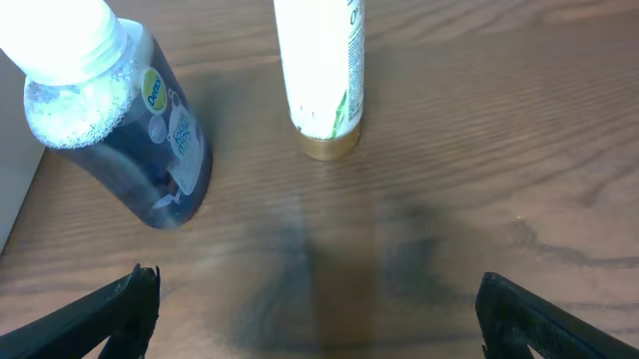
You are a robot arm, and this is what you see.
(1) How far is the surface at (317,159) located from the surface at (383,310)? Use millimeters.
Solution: 109 millimeters
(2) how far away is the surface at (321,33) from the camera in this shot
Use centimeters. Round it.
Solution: 15 centimeters
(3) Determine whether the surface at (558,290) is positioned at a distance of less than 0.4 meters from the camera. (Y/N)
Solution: Y
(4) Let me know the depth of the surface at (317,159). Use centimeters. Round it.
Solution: 23 centimeters
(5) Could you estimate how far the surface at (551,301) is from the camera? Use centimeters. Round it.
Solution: 18 centimeters
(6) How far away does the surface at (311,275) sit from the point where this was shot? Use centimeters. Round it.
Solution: 19 centimeters
